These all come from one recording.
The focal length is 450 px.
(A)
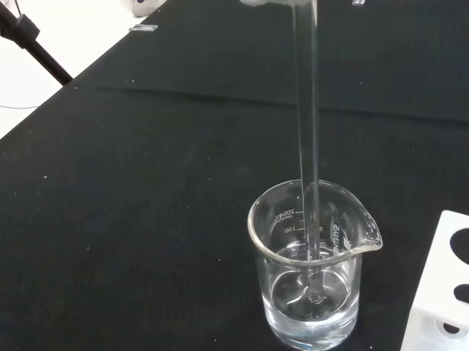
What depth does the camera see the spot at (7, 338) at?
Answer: 33.4 centimeters.
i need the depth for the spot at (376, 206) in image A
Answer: 39.0 centimeters.
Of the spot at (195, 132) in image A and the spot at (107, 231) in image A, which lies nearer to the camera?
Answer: The spot at (107, 231) in image A is the nearer one.
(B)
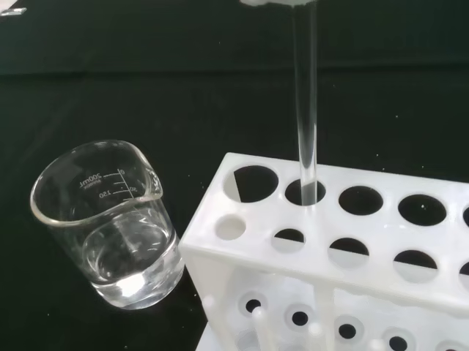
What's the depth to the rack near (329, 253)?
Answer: It's roughly 21.1 centimeters from the lens.
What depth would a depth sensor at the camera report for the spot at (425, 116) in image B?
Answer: Approximately 39.4 centimeters.
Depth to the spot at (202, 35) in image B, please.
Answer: That's 55.9 centimeters.
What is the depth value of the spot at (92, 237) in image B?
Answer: Depth: 25.2 centimeters.
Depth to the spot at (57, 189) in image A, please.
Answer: I'd estimate 45.6 centimeters.
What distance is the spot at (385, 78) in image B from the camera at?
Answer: That's 44.0 centimeters.
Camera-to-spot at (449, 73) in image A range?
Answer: Its depth is about 53.3 centimeters.
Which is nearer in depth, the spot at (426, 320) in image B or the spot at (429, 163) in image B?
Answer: The spot at (426, 320) in image B sits closer.
